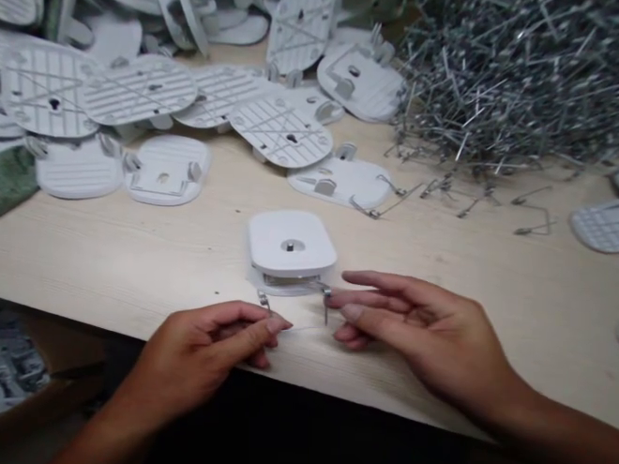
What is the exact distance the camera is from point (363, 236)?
35.8 centimetres

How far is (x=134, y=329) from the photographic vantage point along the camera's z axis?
0.249 metres

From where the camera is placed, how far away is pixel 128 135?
0.368 metres

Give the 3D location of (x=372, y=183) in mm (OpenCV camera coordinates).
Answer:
(70, -71, 381)

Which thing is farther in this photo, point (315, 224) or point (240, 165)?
point (240, 165)

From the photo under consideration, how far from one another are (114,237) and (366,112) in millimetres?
375

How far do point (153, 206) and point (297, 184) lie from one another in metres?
0.169

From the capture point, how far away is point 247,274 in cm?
30.5

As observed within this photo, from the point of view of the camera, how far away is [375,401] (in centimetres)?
25.4

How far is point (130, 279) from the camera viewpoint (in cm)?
27.8

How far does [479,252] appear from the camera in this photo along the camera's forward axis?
0.372 m

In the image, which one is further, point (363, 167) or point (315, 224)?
point (363, 167)

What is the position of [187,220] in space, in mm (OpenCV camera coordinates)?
(-137, -18, 327)

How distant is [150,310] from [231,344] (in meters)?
0.124

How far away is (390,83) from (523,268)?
0.345 metres

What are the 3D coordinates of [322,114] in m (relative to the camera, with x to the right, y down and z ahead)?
(0.012, -0.188, 0.417)

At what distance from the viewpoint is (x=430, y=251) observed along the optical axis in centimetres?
36.2

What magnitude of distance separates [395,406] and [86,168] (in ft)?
1.523

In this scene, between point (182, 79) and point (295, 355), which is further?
point (182, 79)

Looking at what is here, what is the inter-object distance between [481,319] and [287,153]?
290 mm

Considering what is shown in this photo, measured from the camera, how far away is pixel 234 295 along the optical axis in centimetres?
29.0
